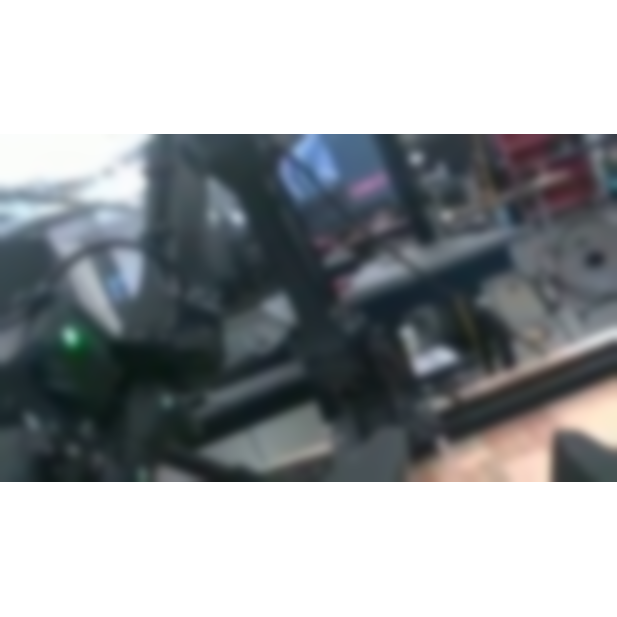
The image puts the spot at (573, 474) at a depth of 8.7 cm.
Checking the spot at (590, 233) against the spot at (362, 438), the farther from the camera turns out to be the spot at (590, 233).
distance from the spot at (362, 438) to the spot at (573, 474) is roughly 69.0 cm
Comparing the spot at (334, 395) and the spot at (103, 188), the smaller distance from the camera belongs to the spot at (334, 395).
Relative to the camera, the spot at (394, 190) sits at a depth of 106.7 cm.
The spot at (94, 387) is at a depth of 48.0 cm.
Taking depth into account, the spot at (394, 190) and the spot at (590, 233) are 412.5 cm apart.
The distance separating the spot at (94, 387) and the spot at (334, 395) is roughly 33.8 cm.
